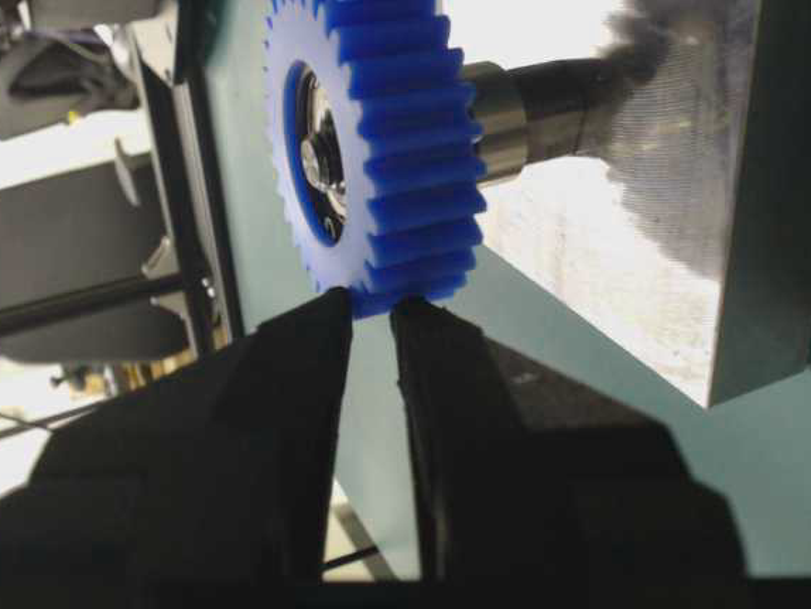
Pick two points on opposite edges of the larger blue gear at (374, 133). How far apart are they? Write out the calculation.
Actual span ≈ 5.2 cm
Edge pixels: (350, 2), (404, 296)
Apparent span = sqrt((404 - 350)^2 + (296 - 2)^2) = 299 px
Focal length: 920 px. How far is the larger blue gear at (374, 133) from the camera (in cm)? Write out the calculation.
Depth = focal length * actual span / apparent span = 920 * 5.2 / 299 = 16.0 cm
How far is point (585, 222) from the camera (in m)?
0.18
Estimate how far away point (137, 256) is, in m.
1.71
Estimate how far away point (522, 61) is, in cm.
18.9
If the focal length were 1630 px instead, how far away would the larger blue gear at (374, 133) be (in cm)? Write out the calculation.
Depth = focal length * actual span / apparent span = 1630 * 5.2 / 299 = 28.3 cm
